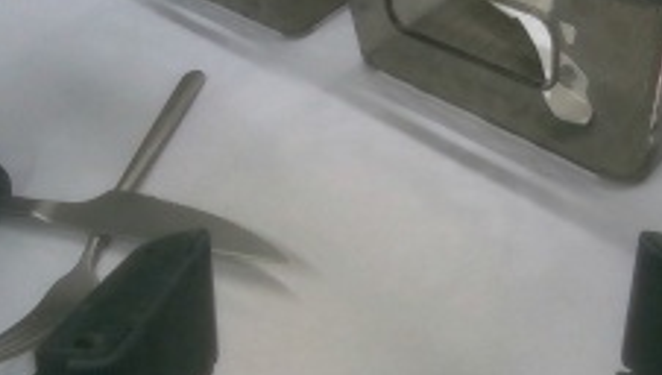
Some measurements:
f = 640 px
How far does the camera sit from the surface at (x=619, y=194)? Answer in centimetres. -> Around 22.7 centimetres.
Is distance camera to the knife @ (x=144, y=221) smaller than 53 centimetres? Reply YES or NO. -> YES.
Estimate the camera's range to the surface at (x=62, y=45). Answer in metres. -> Close to 0.403 metres.
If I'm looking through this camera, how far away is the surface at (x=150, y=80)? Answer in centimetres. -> It's 35.3 centimetres away.
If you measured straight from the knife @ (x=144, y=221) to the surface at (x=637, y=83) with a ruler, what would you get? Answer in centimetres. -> The distance is about 19.6 centimetres.
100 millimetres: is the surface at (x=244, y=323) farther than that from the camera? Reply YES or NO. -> YES.
